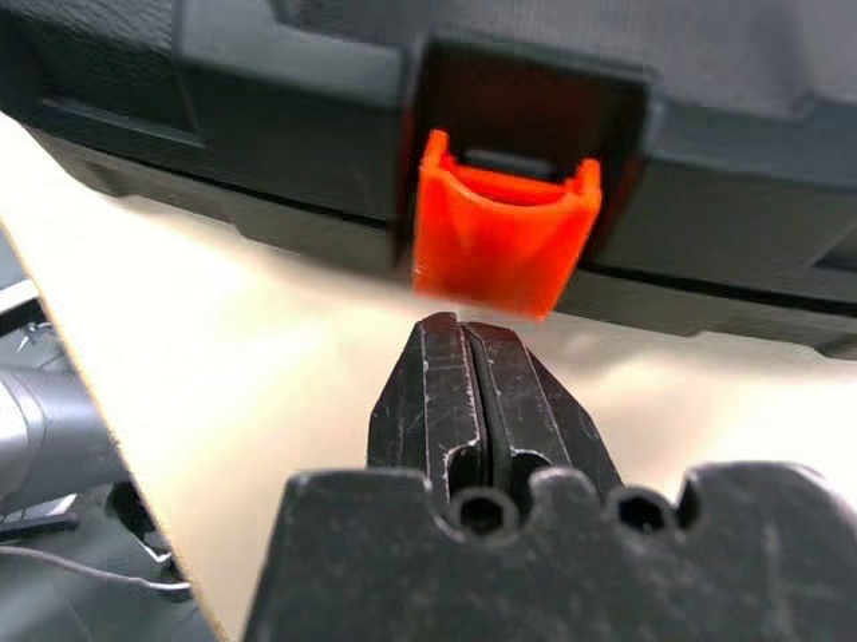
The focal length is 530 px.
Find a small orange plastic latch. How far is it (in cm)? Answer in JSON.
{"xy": [502, 242], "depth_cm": 8.2}
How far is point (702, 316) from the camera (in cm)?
11.3
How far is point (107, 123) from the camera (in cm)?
9.9
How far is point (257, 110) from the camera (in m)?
0.09
